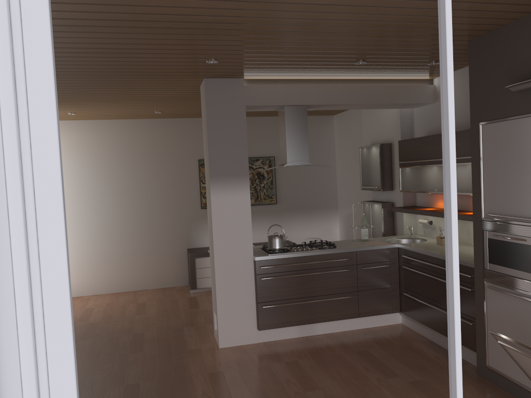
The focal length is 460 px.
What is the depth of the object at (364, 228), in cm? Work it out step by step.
Endpoints: (363, 213), (365, 241)
Real size ~ 32.4 cm
Size in the image = sqrt((365 - 363)**2 + (241 - 213)**2) = 28 px
Distance = focal length * real size / size in the image = 460 * 32.4 / 28 = 532.3 cm
